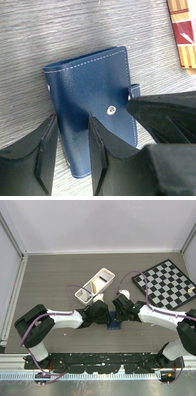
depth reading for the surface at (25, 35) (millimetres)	120
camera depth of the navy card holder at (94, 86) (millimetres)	144
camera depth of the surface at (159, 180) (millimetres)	32
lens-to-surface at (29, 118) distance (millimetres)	136
